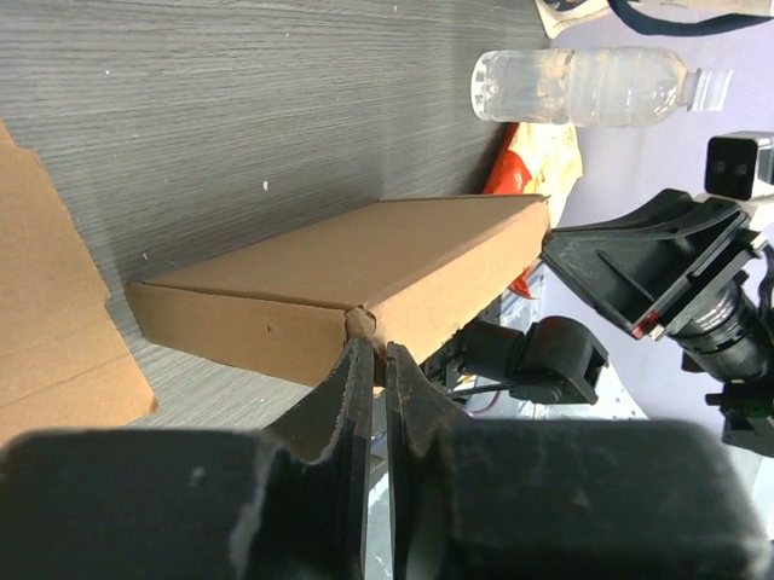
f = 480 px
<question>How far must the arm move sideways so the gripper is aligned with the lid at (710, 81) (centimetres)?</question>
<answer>Right by 25.5 centimetres</answer>
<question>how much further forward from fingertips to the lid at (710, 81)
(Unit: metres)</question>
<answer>0.273 metres</answer>
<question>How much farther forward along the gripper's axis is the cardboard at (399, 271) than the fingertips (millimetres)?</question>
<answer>39 millimetres</answer>
